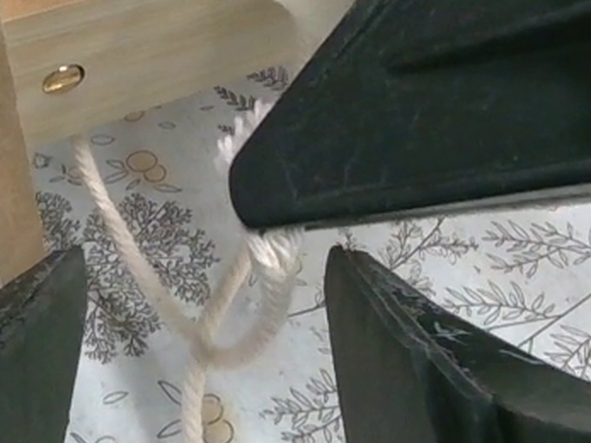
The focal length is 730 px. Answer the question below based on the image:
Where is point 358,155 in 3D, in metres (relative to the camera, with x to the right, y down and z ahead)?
(0.010, -0.011, 0.119)

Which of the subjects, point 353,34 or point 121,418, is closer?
point 353,34

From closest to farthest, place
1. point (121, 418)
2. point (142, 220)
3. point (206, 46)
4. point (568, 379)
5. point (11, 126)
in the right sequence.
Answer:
point (568, 379) < point (11, 126) < point (206, 46) < point (121, 418) < point (142, 220)

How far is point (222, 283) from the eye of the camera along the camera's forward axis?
23.5 cm

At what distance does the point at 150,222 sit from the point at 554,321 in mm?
142

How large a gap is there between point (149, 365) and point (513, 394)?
0.164 meters

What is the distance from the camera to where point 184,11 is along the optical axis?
0.517 feet

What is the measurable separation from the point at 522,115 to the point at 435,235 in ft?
0.536

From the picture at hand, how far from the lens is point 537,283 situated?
26.9 centimetres

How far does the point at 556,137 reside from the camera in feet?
0.358

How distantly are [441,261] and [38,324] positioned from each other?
0.182m

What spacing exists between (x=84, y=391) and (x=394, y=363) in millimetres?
147

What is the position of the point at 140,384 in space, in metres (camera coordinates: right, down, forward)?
(-0.047, 0.049, 0.221)

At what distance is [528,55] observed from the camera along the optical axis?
0.111 m

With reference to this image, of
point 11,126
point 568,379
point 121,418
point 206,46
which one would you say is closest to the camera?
point 568,379

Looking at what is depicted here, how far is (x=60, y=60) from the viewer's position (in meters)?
0.150

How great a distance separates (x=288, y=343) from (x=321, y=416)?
0.025 metres

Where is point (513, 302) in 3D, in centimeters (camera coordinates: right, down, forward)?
(7.3, 2.7, 26.2)

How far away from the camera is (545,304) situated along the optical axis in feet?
0.868

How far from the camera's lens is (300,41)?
197 mm

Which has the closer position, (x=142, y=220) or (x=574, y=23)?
(x=574, y=23)

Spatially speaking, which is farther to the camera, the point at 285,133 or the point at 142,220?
the point at 142,220

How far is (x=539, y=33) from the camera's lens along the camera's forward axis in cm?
10.6
